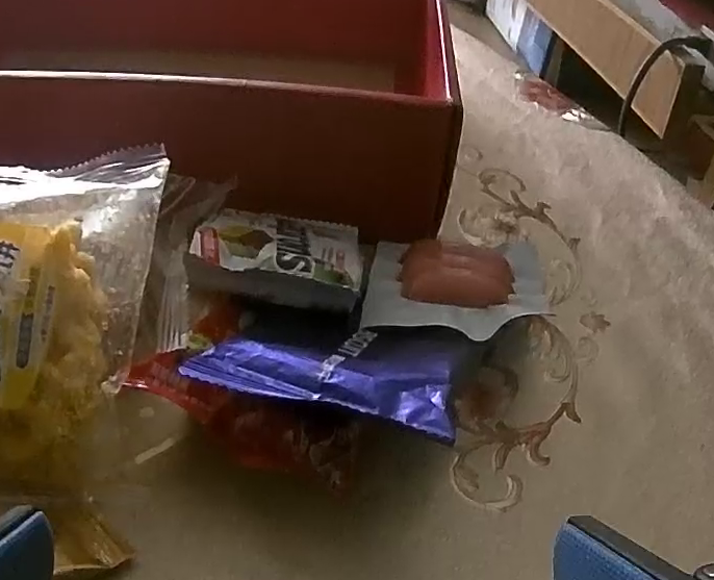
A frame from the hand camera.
### what is distance of the surface at (39, 126) to the camera
Round it.
29 centimeters

### Camera-wise, the surface at (685, 358) or the surface at (84, 484), which is closer?
the surface at (84, 484)

### Taking the surface at (253, 270) as the closer one, how much farther is the surface at (403, 259)? Round it.
6 centimeters

### how far apart the surface at (403, 259) and the surface at (253, 270)
Round it.
7 centimeters

### What distance is the surface at (155, 494) from the camera at? Round it.
23 centimeters

### If I'm looking through this camera, how far away is the surface at (274, 496)? Round it.
23 centimeters

